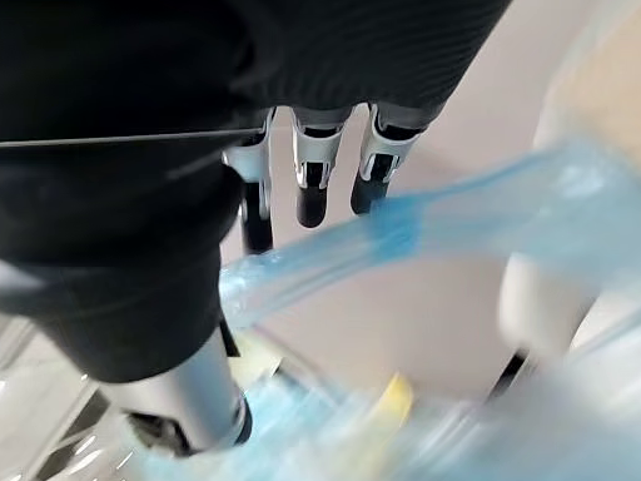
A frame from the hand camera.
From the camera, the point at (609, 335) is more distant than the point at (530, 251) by 2.4 inches.
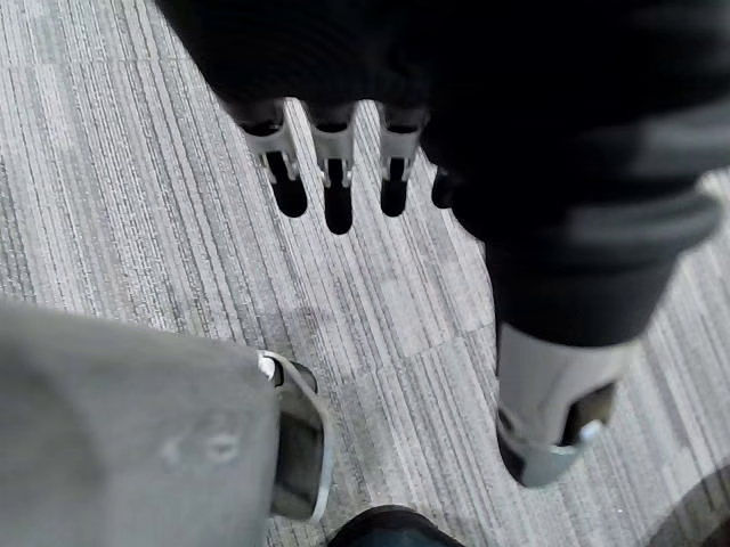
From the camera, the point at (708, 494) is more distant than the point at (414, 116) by 18.9 inches.
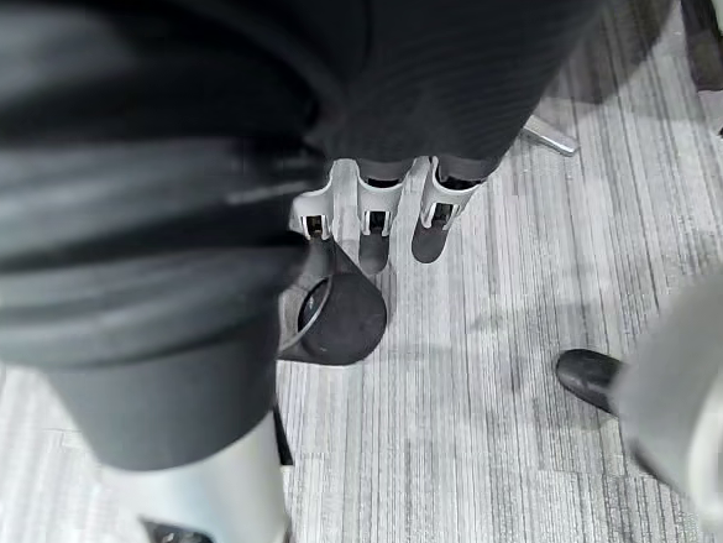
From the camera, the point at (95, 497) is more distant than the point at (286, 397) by 6.1 inches.
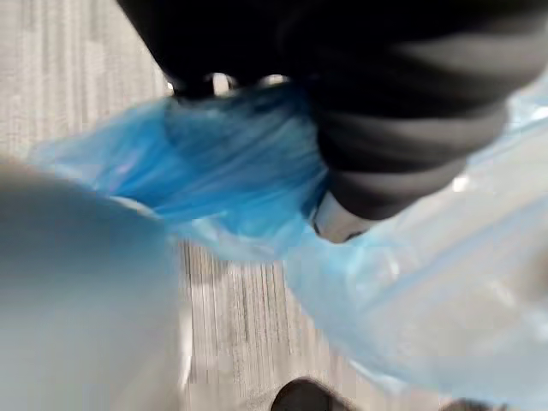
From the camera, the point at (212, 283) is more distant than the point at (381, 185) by 19.3 inches.
